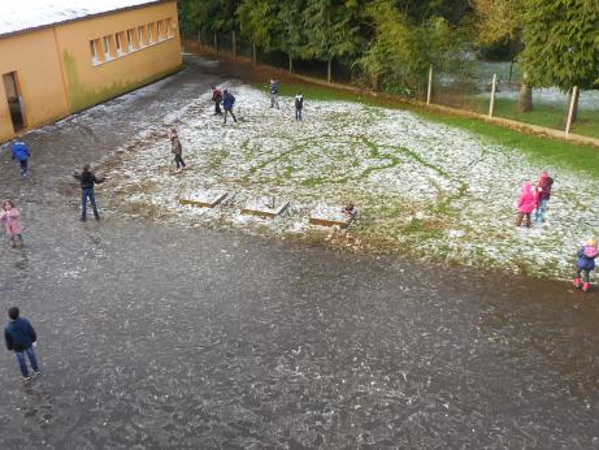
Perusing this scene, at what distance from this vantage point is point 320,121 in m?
26.7

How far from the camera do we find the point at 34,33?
24210 mm

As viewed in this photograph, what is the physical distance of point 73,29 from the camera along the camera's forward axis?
26.7m

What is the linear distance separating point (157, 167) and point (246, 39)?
23.5 metres

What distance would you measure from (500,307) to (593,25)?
15.1 metres

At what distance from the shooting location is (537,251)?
1468cm

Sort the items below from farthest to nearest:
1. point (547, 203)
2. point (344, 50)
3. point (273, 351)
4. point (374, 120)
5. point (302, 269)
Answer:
1. point (344, 50)
2. point (374, 120)
3. point (547, 203)
4. point (302, 269)
5. point (273, 351)

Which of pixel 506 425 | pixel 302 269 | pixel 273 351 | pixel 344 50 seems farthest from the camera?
pixel 344 50

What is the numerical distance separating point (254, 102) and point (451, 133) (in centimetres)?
1088

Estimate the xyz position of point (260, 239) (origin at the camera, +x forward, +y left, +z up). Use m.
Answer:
(15.61, 1.08, -0.41)

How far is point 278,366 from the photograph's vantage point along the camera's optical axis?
1054cm

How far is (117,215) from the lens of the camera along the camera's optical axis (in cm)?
1696

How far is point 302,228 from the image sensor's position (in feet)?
53.2

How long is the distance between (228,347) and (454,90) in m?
21.6

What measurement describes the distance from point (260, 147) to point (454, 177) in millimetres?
7781

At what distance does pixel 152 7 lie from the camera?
33.9 m

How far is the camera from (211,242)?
15.4 meters

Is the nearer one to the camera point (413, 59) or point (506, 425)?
point (506, 425)

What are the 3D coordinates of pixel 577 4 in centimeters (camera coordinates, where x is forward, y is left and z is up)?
(2241, -1088, 863)

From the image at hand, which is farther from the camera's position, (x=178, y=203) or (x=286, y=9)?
(x=286, y=9)

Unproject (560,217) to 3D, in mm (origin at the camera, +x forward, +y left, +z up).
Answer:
(16491, -7526, 206)

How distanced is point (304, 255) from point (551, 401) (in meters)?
6.90

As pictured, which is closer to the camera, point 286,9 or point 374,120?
point 374,120
